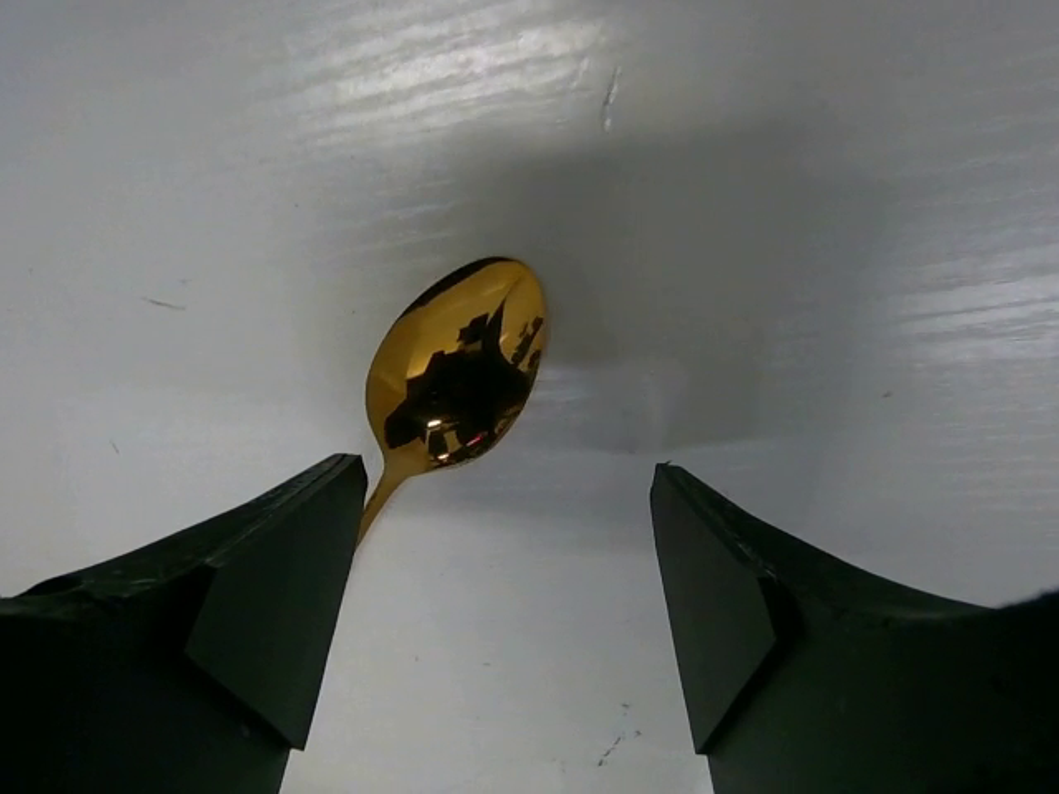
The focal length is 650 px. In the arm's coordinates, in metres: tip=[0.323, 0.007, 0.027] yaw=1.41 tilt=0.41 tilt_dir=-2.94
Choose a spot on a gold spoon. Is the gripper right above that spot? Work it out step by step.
Gold spoon: pixel (454, 368)
Spot straight below the gripper: (516, 437)
Error right in the image: about -0.011 m
Error up in the image: about 0.025 m
Image right, in the arm's axes = (cos(yaw), sin(yaw)) = (cos(1.41), sin(1.41)) = (0.160, 0.987)
Image up, in the arm's axes = (-sin(yaw), cos(yaw)) = (-0.987, 0.160)
Move = error right * image right + error up * image up = -0.011 * (0.160, 0.987) + 0.025 * (-0.987, 0.160) = (-0.026, -0.007) m
Goal = tip + move = (0.323, 0.007) + (-0.026, -0.007) = (0.297, 0.000) m
Length of the move = sqrt((-0.026)^2 + (-0.007)^2) = 0.027 m
Lined up (within 0.02 m)? 0.027 >= 0.02, so no
